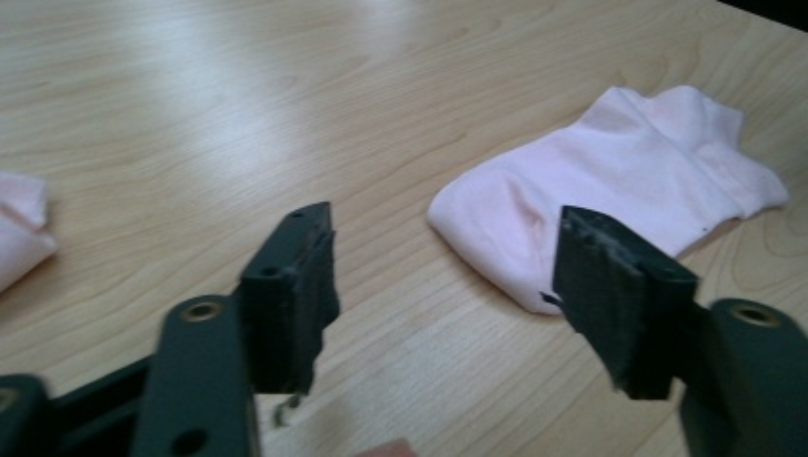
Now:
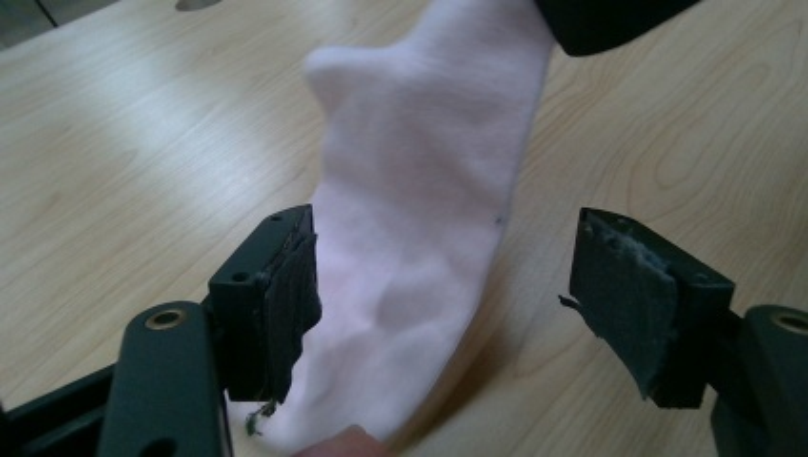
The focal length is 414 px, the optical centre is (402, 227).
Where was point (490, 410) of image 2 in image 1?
hidden
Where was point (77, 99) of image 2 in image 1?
[229, 19]
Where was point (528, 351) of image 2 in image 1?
hidden
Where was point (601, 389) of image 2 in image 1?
hidden
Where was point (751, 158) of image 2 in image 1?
out of view
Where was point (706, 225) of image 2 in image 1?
out of view
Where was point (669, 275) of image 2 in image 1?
on the gripper
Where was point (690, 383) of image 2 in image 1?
on the gripper
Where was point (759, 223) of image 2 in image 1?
out of view
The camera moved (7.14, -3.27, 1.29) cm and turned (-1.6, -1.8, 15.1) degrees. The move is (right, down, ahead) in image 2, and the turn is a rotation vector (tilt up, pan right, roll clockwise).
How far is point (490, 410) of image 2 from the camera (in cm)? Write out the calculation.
In image 1: hidden, so can't triangulate
Estimated depth: about 11.8 cm
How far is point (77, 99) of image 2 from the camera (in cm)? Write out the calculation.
In image 1: (229, 19)
Lens distortion: small
Corrected for the turn = (229, 19) rotated by (1.6, 1.8, -15.1) degrees = (193, 58)
Disparity in x = 193 - 77 = 116 px
Pixels from centre = 193 - 402 = -209 px
Depth = (focal length * move right - pixels from centre * move ahead) / disparity = (414 * 7.14 - (-209) * 1.29) / 116 = (2955.96 - (-269.61)) / 116 = 3225.57 / 116 = 27.8 cm
